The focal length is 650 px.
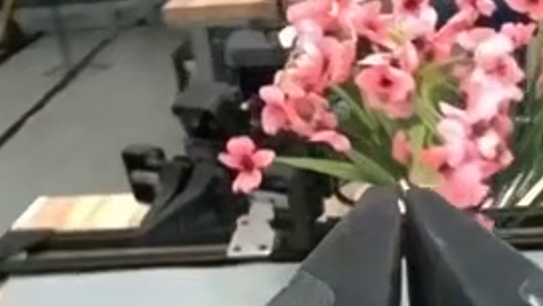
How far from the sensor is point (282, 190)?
0.761 m

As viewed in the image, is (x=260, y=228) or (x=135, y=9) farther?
(x=135, y=9)

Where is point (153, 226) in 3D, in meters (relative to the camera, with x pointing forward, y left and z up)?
(0.530, 0.091, -0.057)

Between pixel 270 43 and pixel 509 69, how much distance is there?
276 millimetres

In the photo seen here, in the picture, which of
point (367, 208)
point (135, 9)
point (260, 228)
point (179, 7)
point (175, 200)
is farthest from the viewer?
point (135, 9)

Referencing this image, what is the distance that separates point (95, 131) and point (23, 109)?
606 millimetres

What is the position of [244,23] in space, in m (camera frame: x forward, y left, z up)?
(1.970, 0.079, 0.394)

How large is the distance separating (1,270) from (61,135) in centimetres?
262.9

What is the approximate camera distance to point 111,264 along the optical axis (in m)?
0.792

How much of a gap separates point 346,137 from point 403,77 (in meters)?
0.058

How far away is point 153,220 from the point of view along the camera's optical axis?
531 millimetres

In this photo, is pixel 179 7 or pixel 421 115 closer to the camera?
pixel 421 115

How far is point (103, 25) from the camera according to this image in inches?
192.43

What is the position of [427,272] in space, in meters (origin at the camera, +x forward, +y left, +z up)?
(0.084, -0.020, -0.016)

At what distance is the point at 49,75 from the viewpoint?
4.129 meters

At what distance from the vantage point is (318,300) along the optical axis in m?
0.069

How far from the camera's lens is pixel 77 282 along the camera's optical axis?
77.3cm

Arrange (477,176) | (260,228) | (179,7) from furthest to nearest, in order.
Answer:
(179,7), (260,228), (477,176)

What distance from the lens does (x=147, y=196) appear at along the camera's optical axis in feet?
2.054

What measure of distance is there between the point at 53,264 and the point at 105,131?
8.438 feet

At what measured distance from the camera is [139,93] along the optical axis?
3.678 meters

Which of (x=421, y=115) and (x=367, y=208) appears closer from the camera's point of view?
(x=367, y=208)

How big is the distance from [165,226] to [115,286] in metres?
0.253
